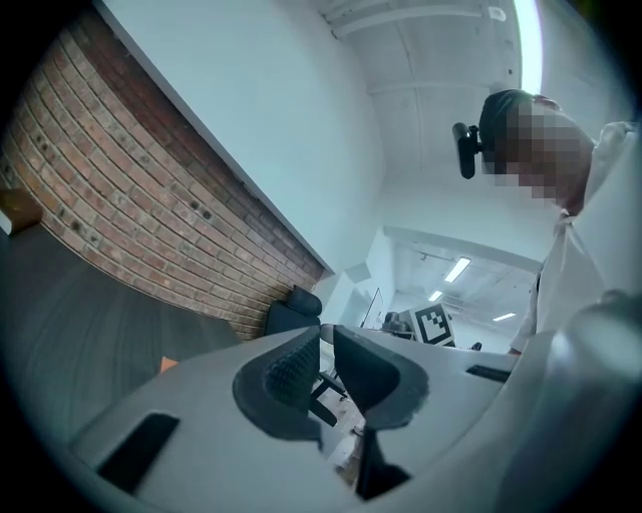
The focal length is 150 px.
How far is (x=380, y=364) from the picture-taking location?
64 millimetres

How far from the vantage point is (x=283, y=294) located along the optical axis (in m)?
1.08

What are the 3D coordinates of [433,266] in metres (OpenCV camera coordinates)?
(2.751, 0.303, 3.216)

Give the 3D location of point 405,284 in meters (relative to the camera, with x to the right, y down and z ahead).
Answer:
(2.932, 1.063, 4.837)

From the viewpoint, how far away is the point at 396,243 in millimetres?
3221

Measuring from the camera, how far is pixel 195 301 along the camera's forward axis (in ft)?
1.94

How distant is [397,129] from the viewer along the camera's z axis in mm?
1358

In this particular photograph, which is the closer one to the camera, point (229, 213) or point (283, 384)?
point (283, 384)

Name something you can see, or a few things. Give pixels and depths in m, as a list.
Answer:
- dark chair [295, 310]: 1.009 m

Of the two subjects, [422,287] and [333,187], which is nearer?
[333,187]

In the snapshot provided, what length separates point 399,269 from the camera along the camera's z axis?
4.16 meters

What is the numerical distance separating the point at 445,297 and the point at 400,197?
4.71 metres

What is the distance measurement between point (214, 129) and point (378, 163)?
1.75m

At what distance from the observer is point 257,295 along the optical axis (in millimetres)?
896

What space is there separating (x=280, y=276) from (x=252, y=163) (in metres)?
0.71

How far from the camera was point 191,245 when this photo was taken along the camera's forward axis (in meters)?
0.55

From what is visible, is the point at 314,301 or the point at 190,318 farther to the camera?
the point at 314,301

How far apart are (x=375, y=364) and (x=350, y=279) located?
1515 mm
